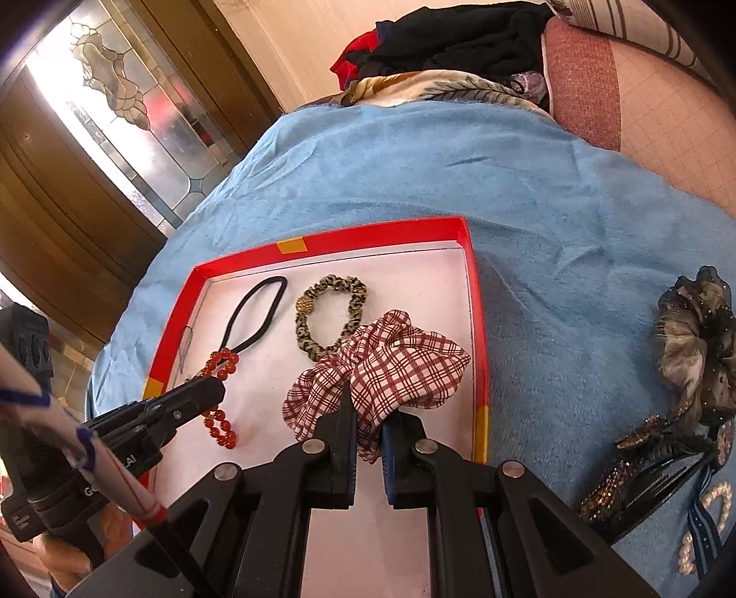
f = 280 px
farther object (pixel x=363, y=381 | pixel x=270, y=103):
pixel x=270, y=103
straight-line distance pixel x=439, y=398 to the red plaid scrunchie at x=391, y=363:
0.9 in
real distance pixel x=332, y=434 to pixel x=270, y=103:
41.6 in
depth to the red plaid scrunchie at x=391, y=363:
4.0 in
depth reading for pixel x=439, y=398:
3.7 in
